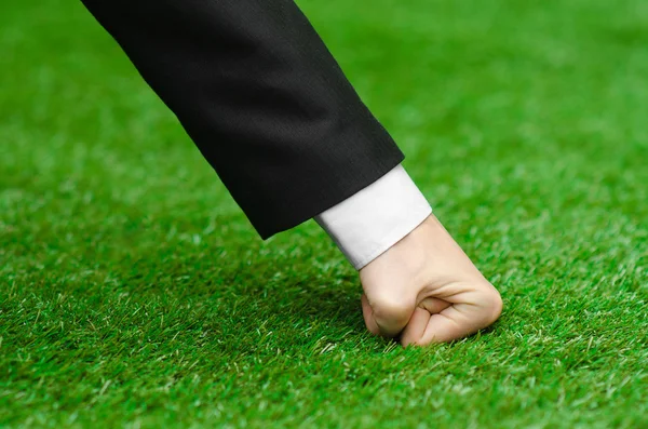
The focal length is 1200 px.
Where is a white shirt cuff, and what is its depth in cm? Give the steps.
Location: (376, 217)
Opposite edges: (335, 242), (419, 190)
Size in the image = √((419 - 335)² + (242 - 190)²) = 99 px
Physical size ≈ 7.5 cm
Depth = focal length × physical size / size in the image = 1200 × 7.5 / 99 = 90.9 cm
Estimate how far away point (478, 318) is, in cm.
94.5
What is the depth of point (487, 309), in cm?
94.4
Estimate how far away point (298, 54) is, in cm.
88.1
